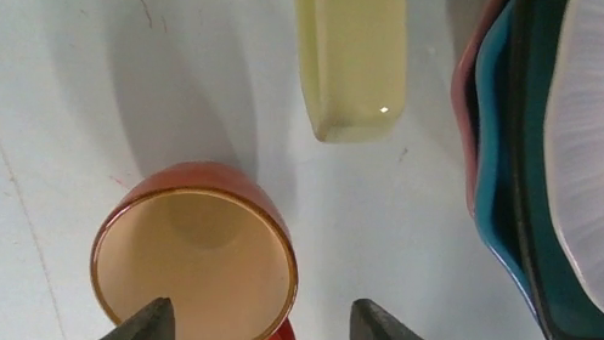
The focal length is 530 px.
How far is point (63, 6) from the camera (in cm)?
17.7
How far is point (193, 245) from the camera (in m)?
0.191
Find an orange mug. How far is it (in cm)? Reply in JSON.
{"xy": [195, 265], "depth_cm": 18.9}
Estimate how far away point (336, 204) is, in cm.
21.5
